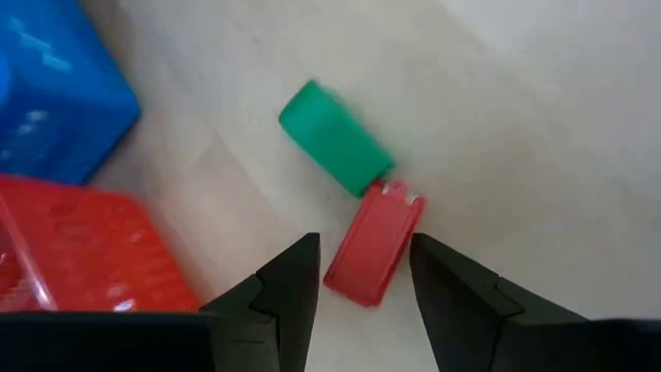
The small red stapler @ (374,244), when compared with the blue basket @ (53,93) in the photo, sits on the right.
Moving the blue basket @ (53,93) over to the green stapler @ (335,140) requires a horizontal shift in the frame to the right.
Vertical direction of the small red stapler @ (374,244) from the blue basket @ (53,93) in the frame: down
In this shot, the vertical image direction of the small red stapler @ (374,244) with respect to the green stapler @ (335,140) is down.
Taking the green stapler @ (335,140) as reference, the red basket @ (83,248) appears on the left side in the photo.
